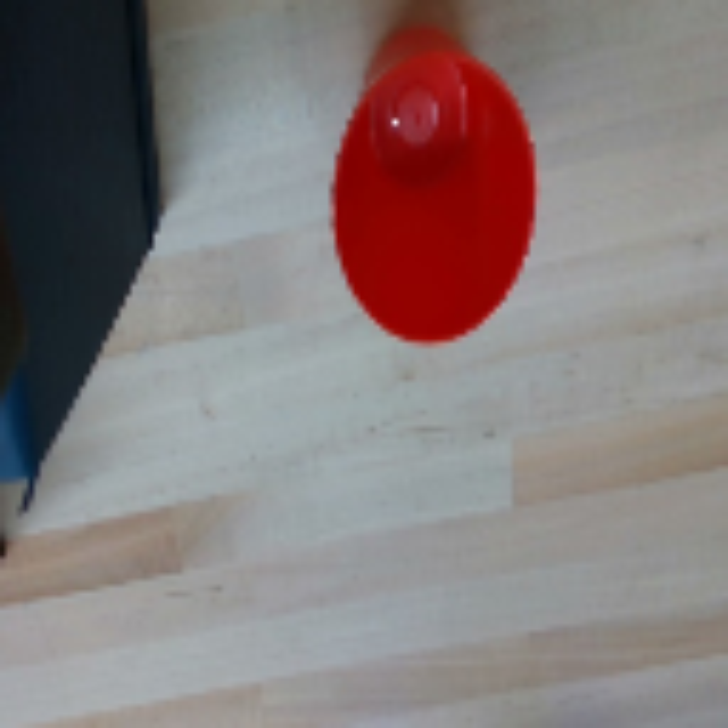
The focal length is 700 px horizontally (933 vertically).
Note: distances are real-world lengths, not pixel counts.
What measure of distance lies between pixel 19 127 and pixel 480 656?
36.4 cm

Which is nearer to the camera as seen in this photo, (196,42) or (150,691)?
(196,42)

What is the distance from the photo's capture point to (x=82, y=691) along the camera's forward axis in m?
0.460

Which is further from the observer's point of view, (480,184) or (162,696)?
(162,696)

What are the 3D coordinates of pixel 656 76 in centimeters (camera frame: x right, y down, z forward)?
(13.5, -9.9, 32.8)

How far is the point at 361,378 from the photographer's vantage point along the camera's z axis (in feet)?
1.260

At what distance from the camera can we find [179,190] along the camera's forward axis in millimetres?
348

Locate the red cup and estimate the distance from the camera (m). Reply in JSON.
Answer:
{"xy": [435, 196], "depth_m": 0.330}

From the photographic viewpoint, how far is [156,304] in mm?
368

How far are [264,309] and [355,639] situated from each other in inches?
7.02

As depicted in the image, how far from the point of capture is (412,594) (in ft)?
1.432

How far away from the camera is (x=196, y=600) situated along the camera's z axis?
17.12 inches

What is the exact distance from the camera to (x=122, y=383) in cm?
38.4

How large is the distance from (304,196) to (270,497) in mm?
138

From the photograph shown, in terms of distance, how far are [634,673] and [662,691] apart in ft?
0.079

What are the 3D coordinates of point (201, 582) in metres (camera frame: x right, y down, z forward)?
(-0.100, 0.101, 0.430)

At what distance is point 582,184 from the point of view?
1.141 ft
